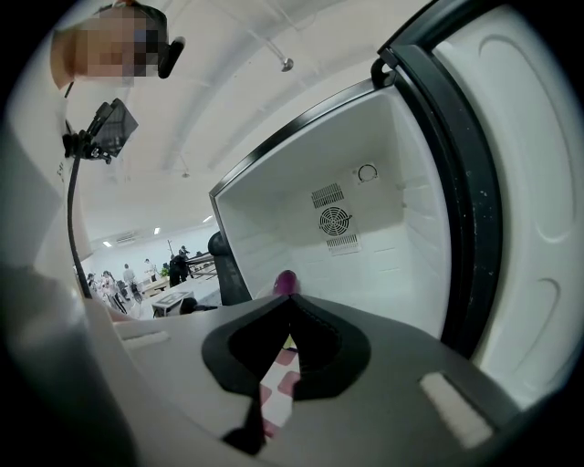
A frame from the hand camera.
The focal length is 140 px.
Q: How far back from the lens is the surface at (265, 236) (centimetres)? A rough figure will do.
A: The z-distance from the camera to the surface at (265, 236) is 40 cm.
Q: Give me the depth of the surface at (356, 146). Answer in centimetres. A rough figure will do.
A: From where the picture was taken, the surface at (356, 146) is about 23 cm away.
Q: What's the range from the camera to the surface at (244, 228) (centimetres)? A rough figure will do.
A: From where the picture was taken, the surface at (244, 228) is about 35 cm away.
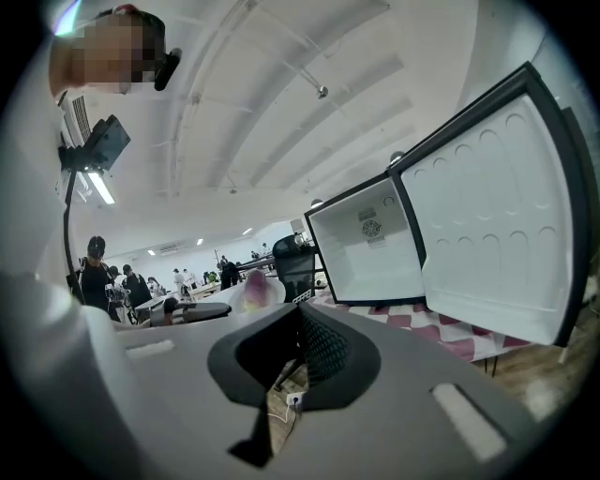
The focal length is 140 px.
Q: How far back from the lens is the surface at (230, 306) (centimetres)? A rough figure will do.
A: The z-distance from the camera to the surface at (230, 306) is 24 cm.
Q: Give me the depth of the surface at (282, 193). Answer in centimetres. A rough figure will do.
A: From where the picture was taken, the surface at (282, 193) is about 543 cm away.
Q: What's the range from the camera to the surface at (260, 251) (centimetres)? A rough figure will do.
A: From where the picture was taken, the surface at (260, 251) is about 494 cm away.
